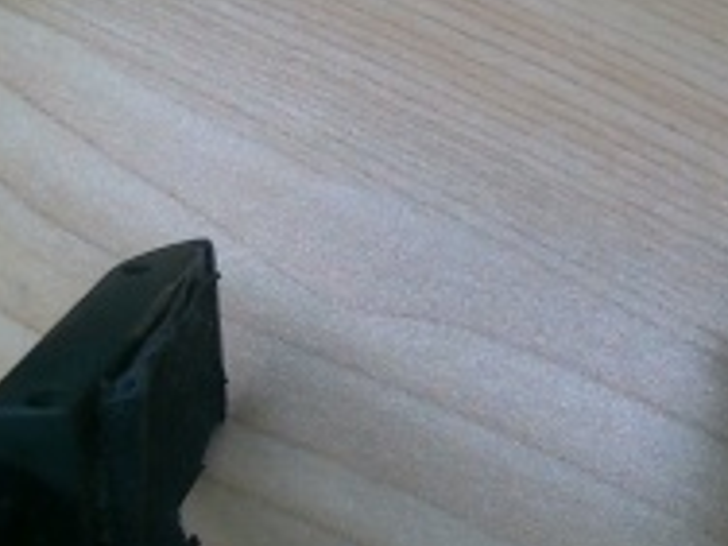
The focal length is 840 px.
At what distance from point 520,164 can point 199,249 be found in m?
0.052

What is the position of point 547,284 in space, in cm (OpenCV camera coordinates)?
(2.5, 0.2, 11.2)

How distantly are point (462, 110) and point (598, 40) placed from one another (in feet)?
0.085

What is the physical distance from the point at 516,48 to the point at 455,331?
0.163 feet

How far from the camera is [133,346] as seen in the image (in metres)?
0.072

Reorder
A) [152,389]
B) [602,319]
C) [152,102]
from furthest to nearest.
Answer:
[152,102], [602,319], [152,389]

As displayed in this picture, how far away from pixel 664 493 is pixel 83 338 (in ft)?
0.223

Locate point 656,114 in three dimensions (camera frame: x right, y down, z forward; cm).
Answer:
(4.4, -2.4, 12.4)

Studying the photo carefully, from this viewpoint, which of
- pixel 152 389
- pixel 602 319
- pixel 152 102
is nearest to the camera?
pixel 152 389

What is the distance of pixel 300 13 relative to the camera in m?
0.137

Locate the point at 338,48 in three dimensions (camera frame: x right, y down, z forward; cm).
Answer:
(-0.4, -3.6, 13.3)

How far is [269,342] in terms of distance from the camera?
0.366 feet

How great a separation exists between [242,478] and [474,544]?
29 mm

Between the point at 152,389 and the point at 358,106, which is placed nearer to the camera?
the point at 152,389

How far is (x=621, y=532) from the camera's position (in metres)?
0.098

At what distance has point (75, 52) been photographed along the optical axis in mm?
137

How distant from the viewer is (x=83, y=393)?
6.4cm

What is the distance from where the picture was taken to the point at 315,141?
12.5cm

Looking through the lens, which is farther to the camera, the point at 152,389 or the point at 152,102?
the point at 152,102

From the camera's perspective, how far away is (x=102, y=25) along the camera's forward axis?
0.139 m

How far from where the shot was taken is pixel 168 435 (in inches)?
2.97

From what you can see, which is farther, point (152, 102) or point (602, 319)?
point (152, 102)
